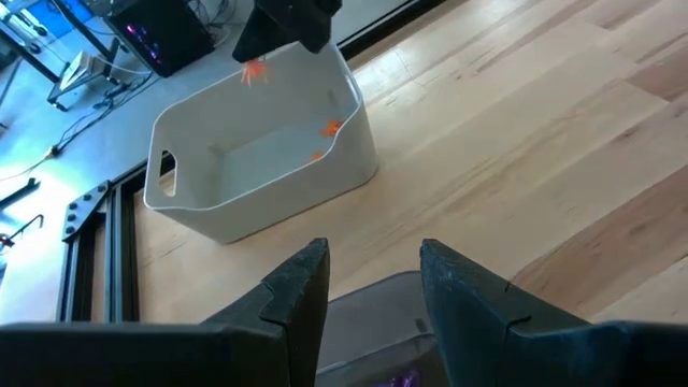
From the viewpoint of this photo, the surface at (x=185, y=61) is 8.8 feet away.
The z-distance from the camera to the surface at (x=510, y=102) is 1.0 feet.
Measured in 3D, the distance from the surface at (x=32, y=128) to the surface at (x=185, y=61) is 4.9 feet.
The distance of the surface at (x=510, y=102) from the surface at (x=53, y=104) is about 12.6 feet.
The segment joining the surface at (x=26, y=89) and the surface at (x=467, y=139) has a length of 15.2 feet.
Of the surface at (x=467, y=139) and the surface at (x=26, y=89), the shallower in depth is the surface at (x=467, y=139).
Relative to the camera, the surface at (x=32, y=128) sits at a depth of 9.6 feet.
